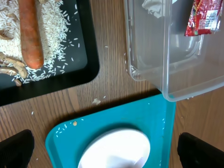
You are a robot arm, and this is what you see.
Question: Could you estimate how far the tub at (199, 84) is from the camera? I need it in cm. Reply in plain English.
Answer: Its depth is about 25.5 cm.

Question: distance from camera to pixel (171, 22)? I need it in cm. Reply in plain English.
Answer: Somewhere near 29.1 cm.

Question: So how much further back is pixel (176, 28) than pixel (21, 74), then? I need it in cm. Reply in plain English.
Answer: 7.0 cm behind.

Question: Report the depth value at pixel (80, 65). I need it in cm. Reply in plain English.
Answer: It's about 26.1 cm away.

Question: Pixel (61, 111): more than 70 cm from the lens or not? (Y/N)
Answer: N

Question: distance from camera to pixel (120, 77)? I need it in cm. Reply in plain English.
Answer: 30.3 cm.

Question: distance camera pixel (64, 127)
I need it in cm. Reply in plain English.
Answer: Its depth is about 29.6 cm.

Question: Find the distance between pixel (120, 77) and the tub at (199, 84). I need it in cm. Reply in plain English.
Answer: Close to 13.7 cm.

